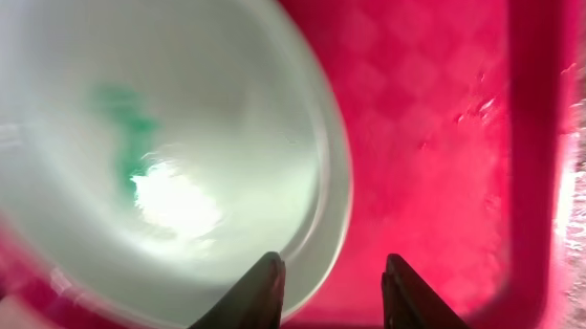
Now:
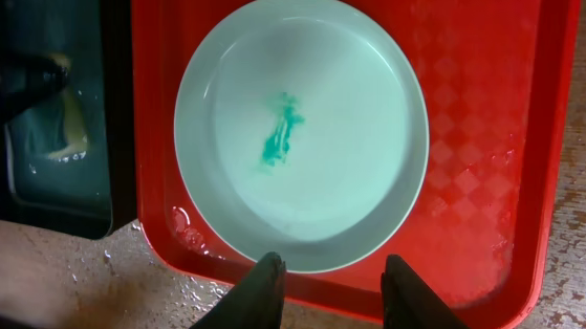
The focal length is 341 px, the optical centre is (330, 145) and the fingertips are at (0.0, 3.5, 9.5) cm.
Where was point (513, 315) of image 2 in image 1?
[527, 328]
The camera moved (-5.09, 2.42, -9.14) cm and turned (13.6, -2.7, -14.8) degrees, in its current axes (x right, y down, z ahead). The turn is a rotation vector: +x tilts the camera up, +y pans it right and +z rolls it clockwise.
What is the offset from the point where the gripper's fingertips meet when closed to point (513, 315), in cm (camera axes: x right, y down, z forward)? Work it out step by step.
In image 1: (527, 328)
Lens distortion: small
With the camera's turn undone = (527, 328) rotated by (-13.6, 2.7, 14.8) degrees = (514, 520)
Parallax in y = 520 − 315 = 205 px
Pixels from centre = 520 − 145 = 375 px
Depth = (focal length × move down − pixels from centre × move ahead) ÷ parallax = (341 × 2.42 − 375 × (-9.14)) ÷ 205 = (825.22 − (-3427.5)) ÷ 205 = 4252.72 ÷ 205 = 20.7 cm
Right of the camera ≈ 11.2 cm
Down from the camera ≈ 10.4 cm
Offset = (right, down, depth) − fingertips = (11.2, 10.4, 20.7) − (0.0, 3.5, 9.5) = (11.2, 6.9, 11.2) cm
Between the fingers? no
